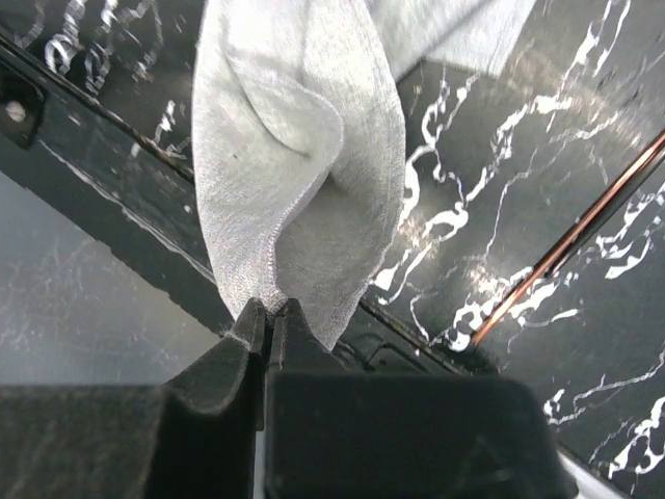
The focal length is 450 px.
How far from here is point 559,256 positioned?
347 mm

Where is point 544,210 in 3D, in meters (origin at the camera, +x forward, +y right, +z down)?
(0.342, 0.155, -0.028)

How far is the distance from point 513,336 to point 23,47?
1.734 feet

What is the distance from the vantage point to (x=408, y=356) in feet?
1.313

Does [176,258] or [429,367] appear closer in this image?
[429,367]

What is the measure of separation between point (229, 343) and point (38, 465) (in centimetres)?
7.1

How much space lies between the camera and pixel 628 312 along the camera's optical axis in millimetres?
345

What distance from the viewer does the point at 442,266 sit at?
1.219ft

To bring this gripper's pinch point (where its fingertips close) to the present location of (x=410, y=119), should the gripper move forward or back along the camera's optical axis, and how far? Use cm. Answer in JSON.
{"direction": "forward", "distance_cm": 20.0}

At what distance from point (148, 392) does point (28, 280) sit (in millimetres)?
582

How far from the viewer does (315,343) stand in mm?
100

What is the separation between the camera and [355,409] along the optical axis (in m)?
0.033

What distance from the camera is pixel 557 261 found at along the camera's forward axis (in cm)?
34.8

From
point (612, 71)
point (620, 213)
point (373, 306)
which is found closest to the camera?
point (612, 71)

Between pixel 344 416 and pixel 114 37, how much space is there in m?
0.461

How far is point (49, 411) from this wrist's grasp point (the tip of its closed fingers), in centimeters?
11.8

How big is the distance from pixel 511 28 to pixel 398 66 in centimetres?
7.8

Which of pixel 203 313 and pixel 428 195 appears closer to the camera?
pixel 428 195

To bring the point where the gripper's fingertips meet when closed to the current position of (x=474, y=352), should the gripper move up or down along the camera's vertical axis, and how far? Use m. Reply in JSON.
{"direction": "down", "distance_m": 0.067}

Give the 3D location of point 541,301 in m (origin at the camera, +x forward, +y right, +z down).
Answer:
(0.359, 0.160, 0.041)

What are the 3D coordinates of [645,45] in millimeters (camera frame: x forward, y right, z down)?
(301, 198, -130)

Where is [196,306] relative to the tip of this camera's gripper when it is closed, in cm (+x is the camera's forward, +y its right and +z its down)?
(29.6, -11.7, 3.8)

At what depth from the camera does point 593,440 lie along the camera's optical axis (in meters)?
0.377

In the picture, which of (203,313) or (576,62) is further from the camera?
(203,313)

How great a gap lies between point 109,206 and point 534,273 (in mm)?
394

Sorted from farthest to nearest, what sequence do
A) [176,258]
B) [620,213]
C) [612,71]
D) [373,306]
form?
[176,258]
[373,306]
[620,213]
[612,71]

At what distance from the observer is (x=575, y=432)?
379 millimetres
